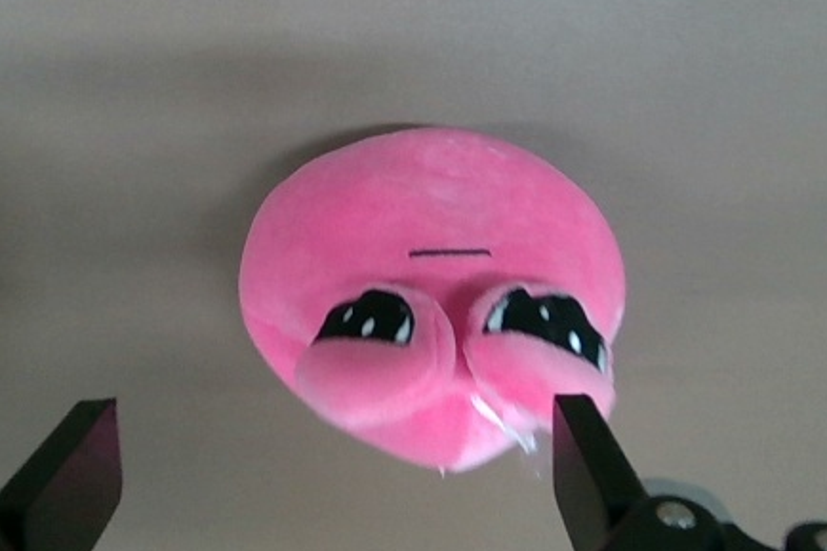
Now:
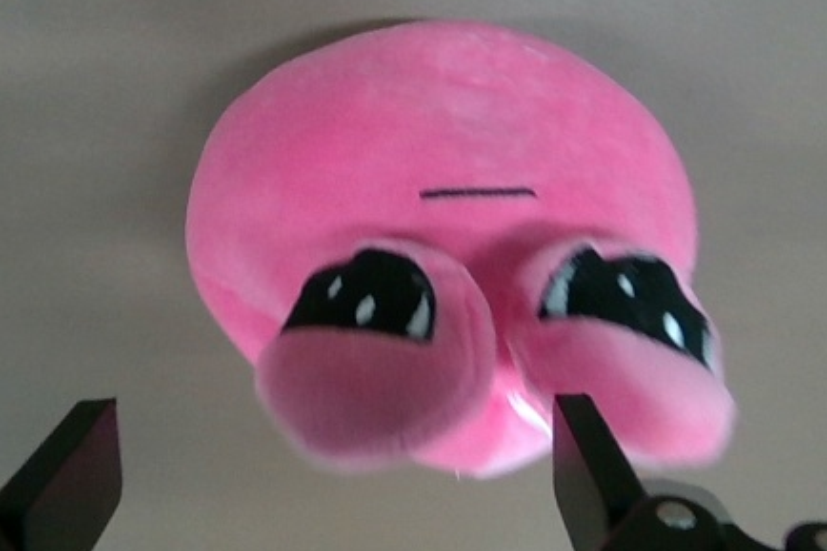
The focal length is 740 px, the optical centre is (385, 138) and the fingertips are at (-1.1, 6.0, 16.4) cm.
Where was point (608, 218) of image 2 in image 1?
[544, 271]
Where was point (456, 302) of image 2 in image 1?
[428, 322]
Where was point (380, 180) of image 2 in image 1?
[381, 244]
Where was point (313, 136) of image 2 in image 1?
[335, 211]
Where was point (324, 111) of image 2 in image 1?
[342, 194]
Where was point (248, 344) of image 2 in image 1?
[284, 364]
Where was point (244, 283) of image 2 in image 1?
[283, 319]
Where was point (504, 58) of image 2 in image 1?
[472, 156]
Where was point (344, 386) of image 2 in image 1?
[352, 373]
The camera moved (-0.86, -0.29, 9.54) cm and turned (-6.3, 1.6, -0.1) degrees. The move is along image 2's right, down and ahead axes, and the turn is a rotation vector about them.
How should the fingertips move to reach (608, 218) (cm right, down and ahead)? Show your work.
In image 1: (544, 271)
Lens distortion: small
Without the rotation = (544, 271) rotated by (6.3, -1.6, 0.1) degrees = (520, 188)
Parallax in x = 520 − 608 = -88 px
Pixels from centre = 520 − 385 = 135 px
Depth = (focal length × move right − pixels from centre × move ahead) / parallax = (740 × (-0.86) − 135 × 9.54) / (-88) = (-636.4 − 1287.9) / (-88) = -1924.3 / (-88) = 21.9 cm
Right of the camera = (x − centre x) × depth / focal length = (608 − 385) × 21.9 / 740 = 6.6 cm
Down from the camera = (y − centre y) × depth / focal length = (218 − 138) × 21.9 / 740 = 2.4 cm
Offset = (right, down, depth) − fingertips = (6.6, 2.4, 21.9) − (-1.1, 6.0, 16.4) = (7.7, -3.6, 5.5) cm
If I closed now, would that point be between the fingertips? no
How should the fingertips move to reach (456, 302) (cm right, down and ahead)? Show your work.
In image 1: (428, 322)
Lens distortion: small
Without the rotation = (428, 322) rotated by (6.3, -1.6, 0.1) degrees = (406, 237)
Parallax in y = 237 − 302 = -65 px
Pixels from centre = 237 − 138 = 99 px
Depth = (focal length × move down − pixels from centre × move ahead) / parallax = (740 × (-0.29) − 99 × 9.54) / (-65) = (-214.6 − 944.46) / (-65) = -1159.06 / (-65) = 17.8 cm
Right of the camera = (x − centre x) × depth / focal length = (456 − 385) × 17.8 / 740 = 1.7 cm
Down from the camera = (y − centre y) × depth / focal length = (302 − 138) × 17.8 / 740 = 3.9 cm
Offset = (right, down, depth) − fingertips = (1.7, 3.9, 17.8) − (-1.1, 6.0, 16.4) = (2.8, -2.1, 1.4) cm
If I closed now, would that point be between the fingertips? no
